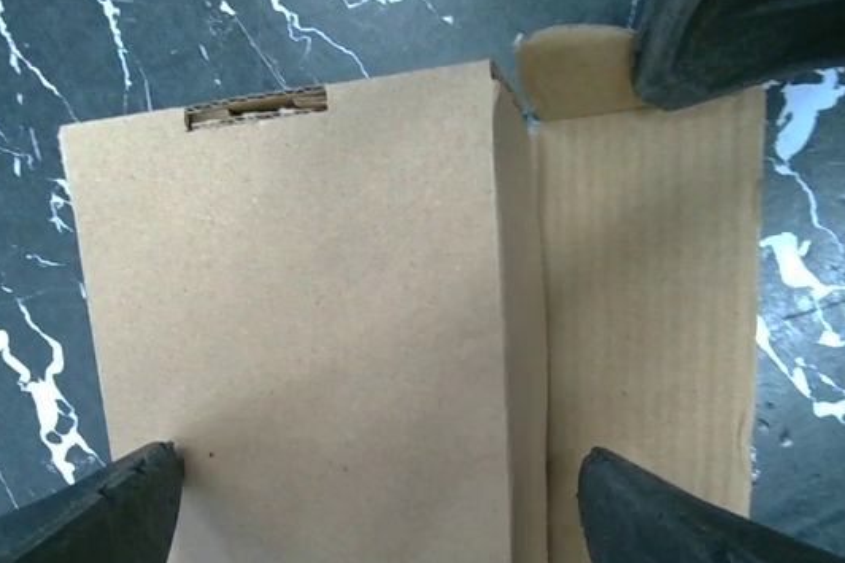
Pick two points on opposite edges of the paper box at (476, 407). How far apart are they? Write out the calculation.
Physical span ≈ 13.5 cm
Edges: (187, 455), (753, 363)
Span in pixels = √((753 - 187)² + (455 - 363)²) = 573 px
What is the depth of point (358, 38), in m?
0.17
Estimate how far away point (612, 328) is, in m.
0.17
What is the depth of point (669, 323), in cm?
16.9
